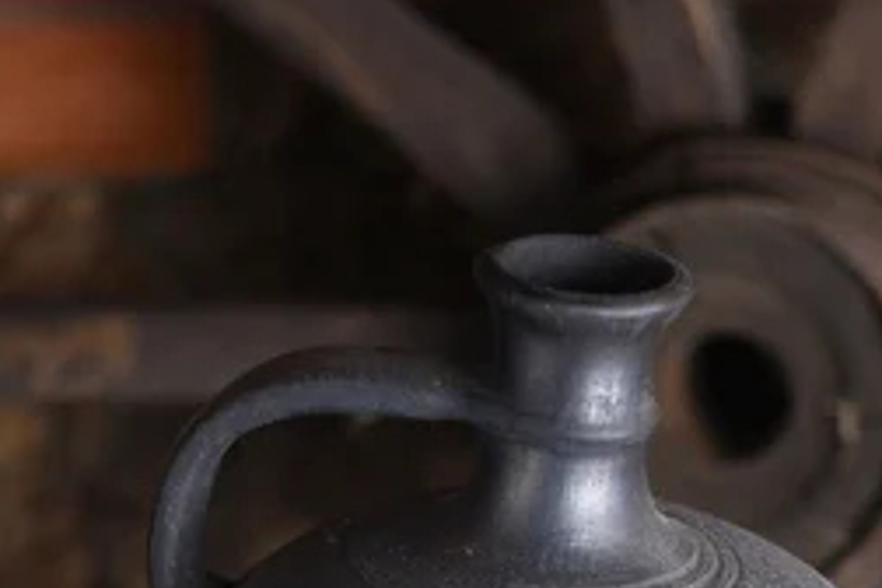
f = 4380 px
length the jug neck please
No need to be exact.
Answer:
0.1 m
I'm trying to tell which is farther from the camera, the wheel hub or the jug neck.
Answer:
the wheel hub
